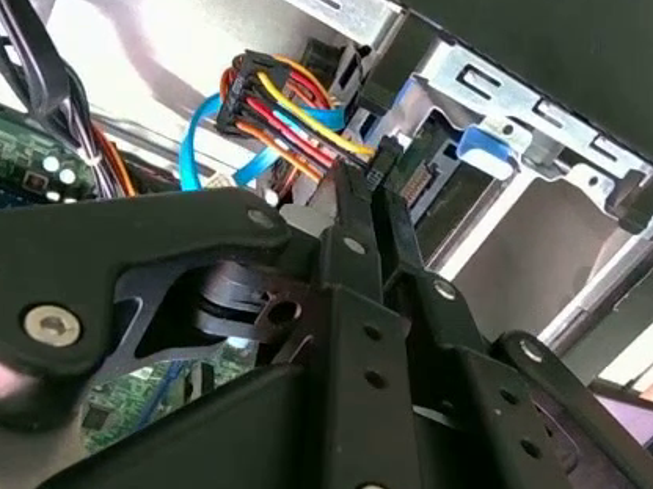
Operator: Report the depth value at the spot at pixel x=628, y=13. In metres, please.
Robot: 0.151m, roughly.
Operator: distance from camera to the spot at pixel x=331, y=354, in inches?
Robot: The spot at pixel x=331, y=354 sits about 3.4in away.
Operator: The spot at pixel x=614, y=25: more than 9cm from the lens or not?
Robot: yes
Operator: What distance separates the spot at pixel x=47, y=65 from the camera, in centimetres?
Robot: Roughly 19.2cm from the viewpoint.
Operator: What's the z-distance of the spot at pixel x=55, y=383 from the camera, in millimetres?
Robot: Somewhere near 65mm.
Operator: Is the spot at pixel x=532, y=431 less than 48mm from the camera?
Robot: no
